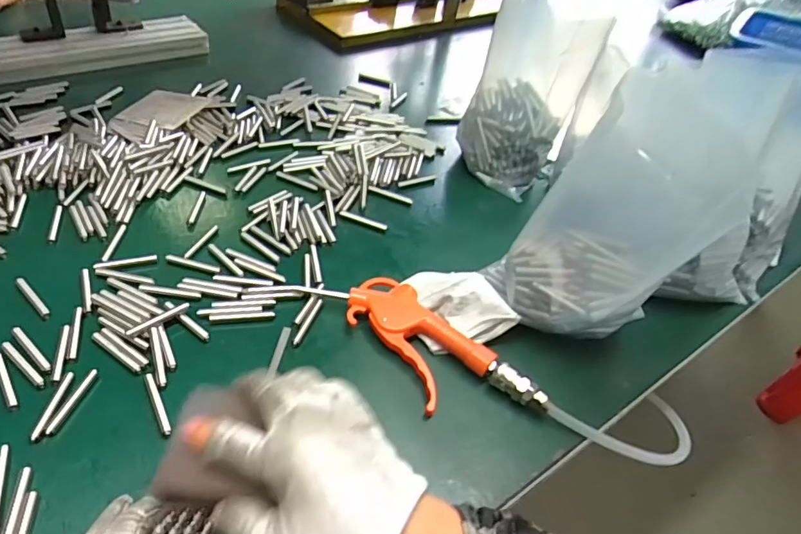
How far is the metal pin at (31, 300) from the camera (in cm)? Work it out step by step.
Opposite edges: (16, 278), (48, 318)
Actual size ≈ 4.6 cm
Size in pixels = √((48 − 16)² + (318 − 278)²) = 51 px
Focal length ≈ 500 px
Distance from the camera = focal length × actual size ÷ size in pixels = 500 × 4.6 ÷ 51 = 45.1 cm
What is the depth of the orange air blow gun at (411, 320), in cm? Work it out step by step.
Opposite edges: (372, 277), (540, 409)
Actual size ≈ 19.0 cm
Size in pixels = √((540 − 372)² + (409 − 277)²) = 214 px
Distance from the camera = focal length × actual size ÷ size in pixels = 500 × 19.0 ÷ 214 = 44.4 cm
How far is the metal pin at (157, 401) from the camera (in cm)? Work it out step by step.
Opposite edges: (147, 373), (167, 436)
Actual size ≈ 5.2 cm
Size in pixels = √((167 − 147)² + (436 − 373)²) = 66 px
Distance from the camera = focal length × actual size ÷ size in pixels = 500 × 5.2 ÷ 66 = 39.4 cm
